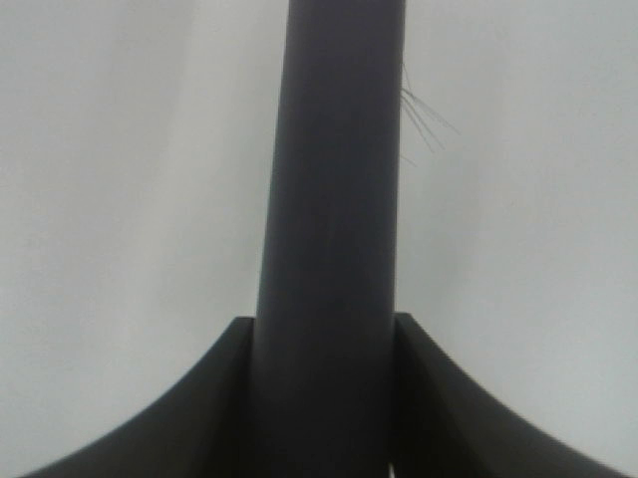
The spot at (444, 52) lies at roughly 0.291 m from the camera.
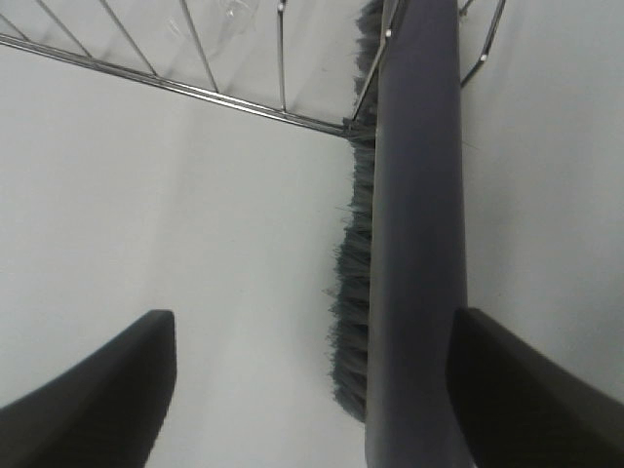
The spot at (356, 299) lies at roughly 0.252 m from the camera.
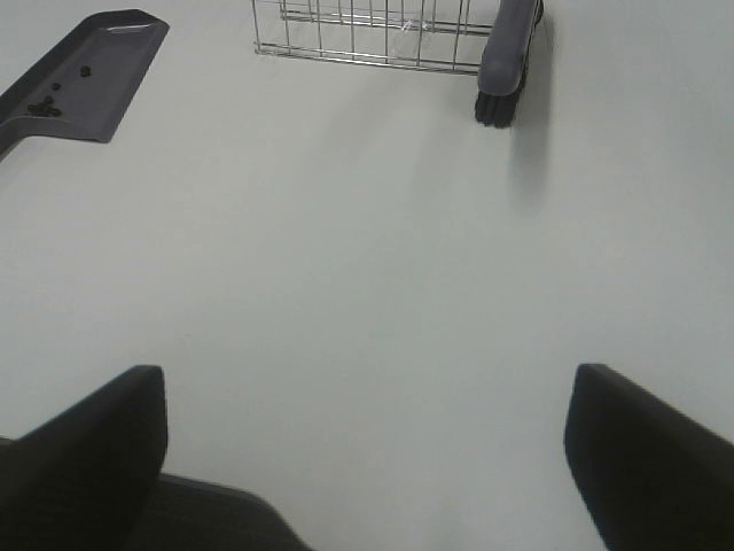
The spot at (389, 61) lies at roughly 0.609 m from the camera.
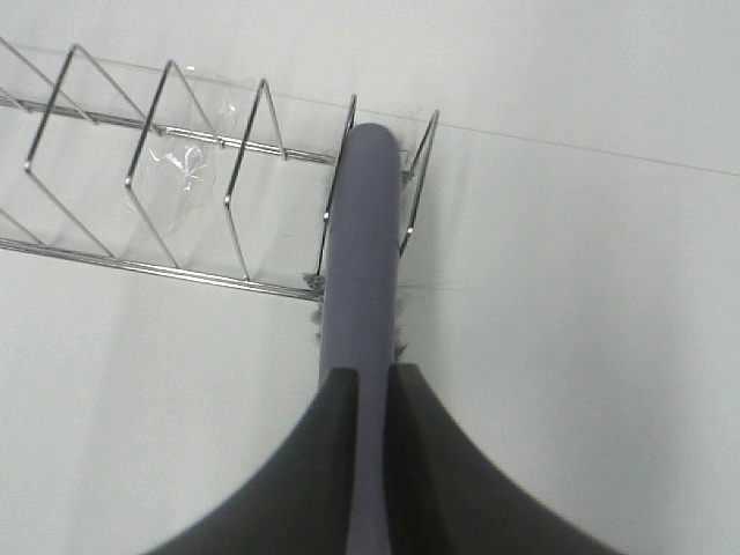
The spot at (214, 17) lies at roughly 0.354 m from the camera.
